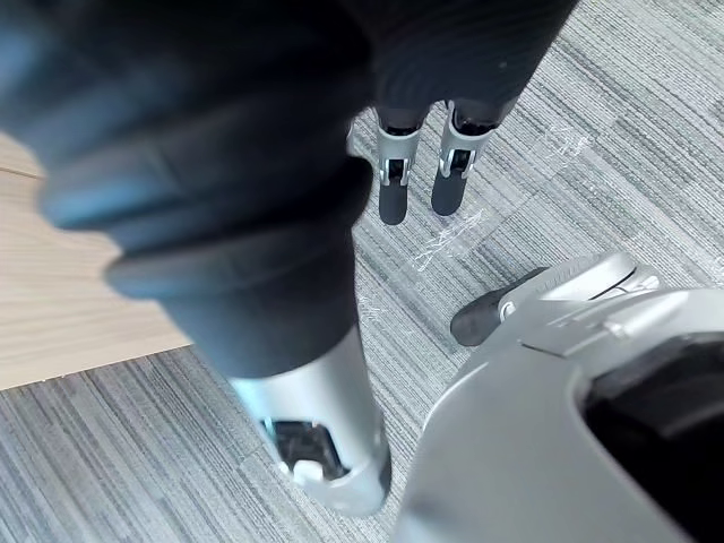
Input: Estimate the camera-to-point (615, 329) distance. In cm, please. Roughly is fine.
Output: 15 cm.
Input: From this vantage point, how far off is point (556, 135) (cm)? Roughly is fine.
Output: 52 cm.
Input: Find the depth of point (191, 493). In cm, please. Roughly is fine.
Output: 74 cm.
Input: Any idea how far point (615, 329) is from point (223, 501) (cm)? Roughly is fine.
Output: 80 cm.
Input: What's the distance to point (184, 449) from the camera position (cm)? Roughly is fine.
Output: 74 cm.
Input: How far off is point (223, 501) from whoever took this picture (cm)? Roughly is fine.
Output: 71 cm.
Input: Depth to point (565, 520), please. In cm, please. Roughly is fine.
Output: 9 cm.
